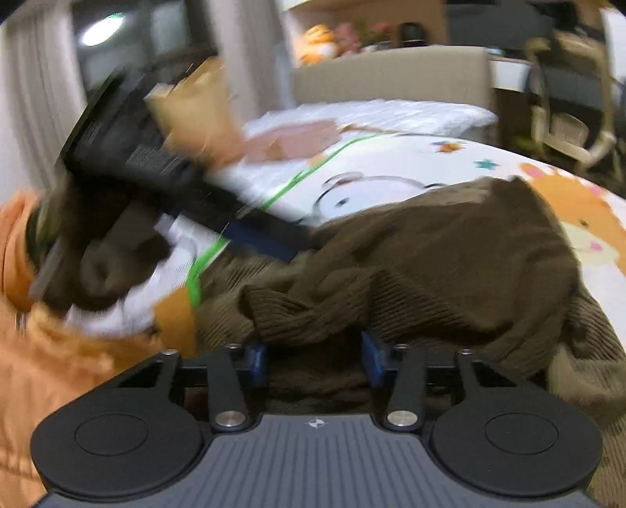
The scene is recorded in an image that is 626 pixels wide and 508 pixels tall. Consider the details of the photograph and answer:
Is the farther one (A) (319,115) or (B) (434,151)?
(A) (319,115)

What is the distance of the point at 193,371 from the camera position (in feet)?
0.265

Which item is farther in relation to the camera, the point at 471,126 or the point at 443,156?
the point at 471,126

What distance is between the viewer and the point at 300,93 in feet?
6.323

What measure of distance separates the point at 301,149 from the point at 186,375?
0.646 m

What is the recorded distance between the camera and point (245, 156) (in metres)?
0.722

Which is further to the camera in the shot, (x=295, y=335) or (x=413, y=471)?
(x=295, y=335)

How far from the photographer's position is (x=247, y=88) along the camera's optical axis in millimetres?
2412

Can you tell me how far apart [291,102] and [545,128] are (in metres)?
2.162

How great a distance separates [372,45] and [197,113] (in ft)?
5.272

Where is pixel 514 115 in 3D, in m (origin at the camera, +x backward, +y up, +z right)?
(-1.186, 0.848, 1.096)

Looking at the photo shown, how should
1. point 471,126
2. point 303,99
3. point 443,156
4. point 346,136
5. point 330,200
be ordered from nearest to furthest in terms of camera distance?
1. point 330,200
2. point 443,156
3. point 346,136
4. point 471,126
5. point 303,99

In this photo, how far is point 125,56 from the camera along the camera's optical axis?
1.755 m

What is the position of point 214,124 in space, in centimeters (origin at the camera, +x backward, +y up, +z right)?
(-66.2, 37.2, -26.5)

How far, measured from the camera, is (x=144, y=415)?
53 millimetres

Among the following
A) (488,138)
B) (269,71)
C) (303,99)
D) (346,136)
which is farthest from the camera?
(269,71)

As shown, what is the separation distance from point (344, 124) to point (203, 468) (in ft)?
3.454

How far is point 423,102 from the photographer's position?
1.296 meters

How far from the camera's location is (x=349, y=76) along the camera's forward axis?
5.161ft

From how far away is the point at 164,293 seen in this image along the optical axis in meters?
0.314

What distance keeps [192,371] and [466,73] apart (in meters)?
1.629

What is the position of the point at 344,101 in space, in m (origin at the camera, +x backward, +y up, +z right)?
(-1.710, 1.107, 0.183)

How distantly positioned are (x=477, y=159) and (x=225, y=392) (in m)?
0.573
